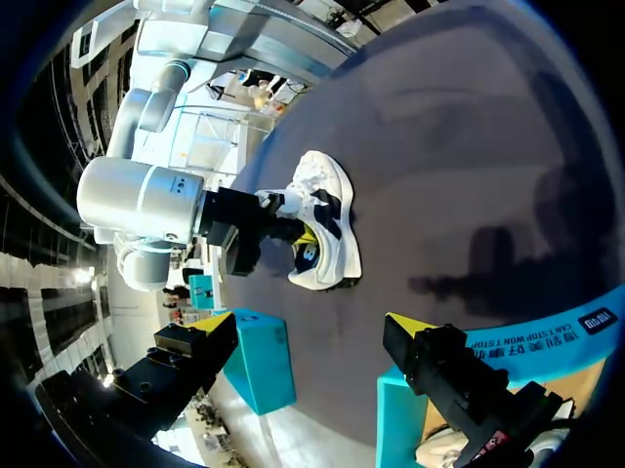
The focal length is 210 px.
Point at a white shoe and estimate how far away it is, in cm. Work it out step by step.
Location: (319, 192)
Edges: (296, 167), (339, 282)
Apparent span = sqrt((339 - 296)^2 + (282 - 167)^2) = 123 px
Physical span: about 22.2 cm
Depth = focal length * physical span / apparent span = 210 * 22.2 / 123 = 37.9 cm
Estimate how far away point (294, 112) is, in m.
0.57
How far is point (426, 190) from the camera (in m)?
0.27
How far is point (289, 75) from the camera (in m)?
0.74
